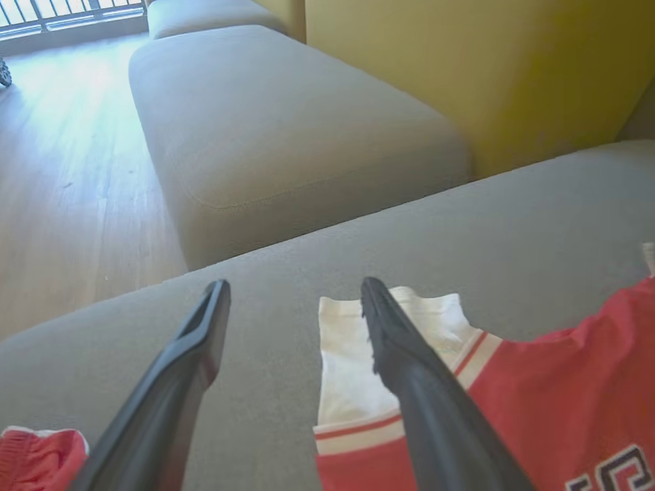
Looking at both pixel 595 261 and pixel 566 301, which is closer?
pixel 566 301

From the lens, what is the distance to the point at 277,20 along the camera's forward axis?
1.541m

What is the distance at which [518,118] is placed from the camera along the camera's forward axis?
0.641 m

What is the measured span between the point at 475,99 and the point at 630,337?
0.557m

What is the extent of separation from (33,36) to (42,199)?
105.20 inches

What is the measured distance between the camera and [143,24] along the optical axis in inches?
111.95

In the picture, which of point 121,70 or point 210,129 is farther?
point 121,70

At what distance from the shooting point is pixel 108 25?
2747mm

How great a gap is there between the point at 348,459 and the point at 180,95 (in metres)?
0.818

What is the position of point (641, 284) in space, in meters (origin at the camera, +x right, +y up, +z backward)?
(0.277, -0.034, -0.309)

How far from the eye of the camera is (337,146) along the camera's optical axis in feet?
1.912

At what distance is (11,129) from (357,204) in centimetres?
193.9

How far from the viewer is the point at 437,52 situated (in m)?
0.758

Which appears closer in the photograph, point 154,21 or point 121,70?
point 154,21

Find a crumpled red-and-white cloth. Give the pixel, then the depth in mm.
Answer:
[20, 453], 183 mm

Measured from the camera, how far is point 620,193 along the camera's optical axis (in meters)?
0.444

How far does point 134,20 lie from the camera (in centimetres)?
280.8

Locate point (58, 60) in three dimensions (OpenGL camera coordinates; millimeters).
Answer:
(-2071, 1443, -2359)
